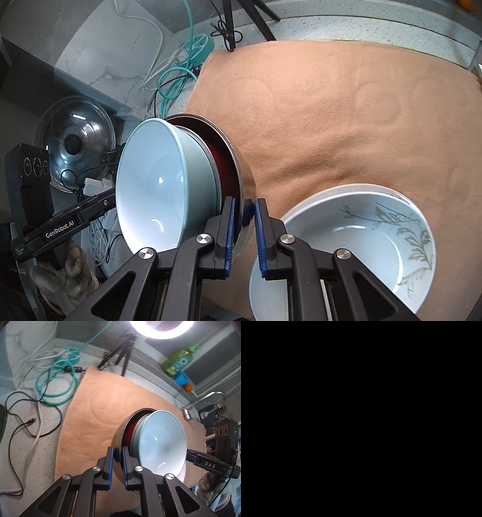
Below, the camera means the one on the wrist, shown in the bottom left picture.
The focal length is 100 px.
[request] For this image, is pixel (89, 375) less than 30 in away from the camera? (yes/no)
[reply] Yes.
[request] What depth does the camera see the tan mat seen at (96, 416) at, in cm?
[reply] 25.0 cm.
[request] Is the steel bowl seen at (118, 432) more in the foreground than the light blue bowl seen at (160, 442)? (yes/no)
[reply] Yes.
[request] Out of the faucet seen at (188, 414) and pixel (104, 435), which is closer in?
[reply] Pixel (104, 435).
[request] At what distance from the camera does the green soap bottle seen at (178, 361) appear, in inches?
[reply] 15.7 in.
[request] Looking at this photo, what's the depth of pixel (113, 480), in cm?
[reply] 20.9 cm.
